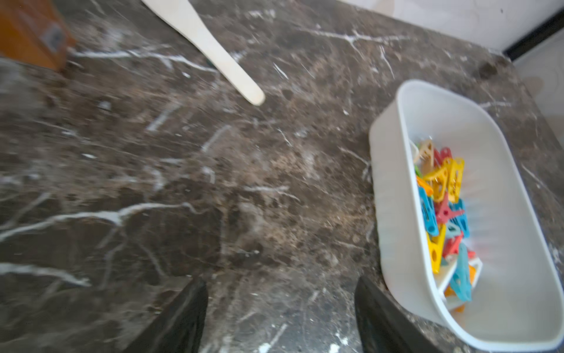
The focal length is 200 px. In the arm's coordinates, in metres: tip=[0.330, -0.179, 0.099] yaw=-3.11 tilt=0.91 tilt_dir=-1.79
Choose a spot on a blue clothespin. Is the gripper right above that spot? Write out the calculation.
Blue clothespin: at (427, 206)
Going straight down, the gripper lands at: (249, 277)
Gap right in the image ≈ 0.189 m
Gap up in the image ≈ 0.063 m
Image right, in the arm's axes = (cos(yaw), sin(yaw)) = (cos(-3.11), sin(-3.11)) = (-1.000, -0.032)
Image up, in the arm's axes = (-sin(yaw), cos(yaw)) = (0.032, -1.000)
Move = gap right × image right + gap up × image up = 0.189 × (-1.000, -0.032) + 0.063 × (0.032, -1.000) = (-0.187, -0.069) m
Goal = tip + move = (0.330, -0.179) + (-0.187, -0.069) = (0.143, -0.248) m
Distance to move = √((-0.187)² + (-0.069)²) = 0.199 m
Lined up (within 0.02 m)? 0.199 ≥ 0.02, so no
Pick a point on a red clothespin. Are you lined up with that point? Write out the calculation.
Red clothespin: at (445, 214)
Going straight down, the gripper lands at: (249, 277)
Gap right in the image ≈ 0.225 m
Gap up in the image ≈ 0.059 m
Image right, in the arm's axes = (cos(yaw), sin(yaw)) = (cos(-3.11), sin(-3.11)) = (-1.000, -0.032)
Image up, in the arm's axes = (-sin(yaw), cos(yaw)) = (0.032, -1.000)
Move = gap right × image right + gap up × image up = 0.225 × (-1.000, -0.032) + 0.059 × (0.032, -1.000) = (-0.223, -0.066) m
Goal = tip + move = (0.330, -0.179) + (-0.223, -0.066) = (0.107, -0.245) m
Distance to move = √((-0.223)² + (-0.066)²) = 0.233 m
Lined up (within 0.02 m)? 0.233 ≥ 0.02, so no
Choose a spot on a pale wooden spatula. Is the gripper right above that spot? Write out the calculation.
Pale wooden spatula: at (177, 12)
Going straight down, the gripper lands at: (249, 277)
Gap right in the image ≈ -0.107 m
Gap up in the image ≈ 0.281 m
Image right, in the arm's axes = (cos(yaw), sin(yaw)) = (cos(-3.11), sin(-3.11)) = (-1.000, -0.032)
Image up, in the arm's axes = (-sin(yaw), cos(yaw)) = (0.032, -1.000)
Move = gap right × image right + gap up × image up = -0.107 × (-1.000, -0.032) + 0.281 × (0.032, -1.000) = (0.116, -0.278) m
Goal = tip + move = (0.330, -0.179) + (0.116, -0.278) = (0.446, -0.457) m
Distance to move = √(0.116² + (-0.278)²) = 0.301 m
Lined up (within 0.02 m)? 0.301 ≥ 0.02, so no
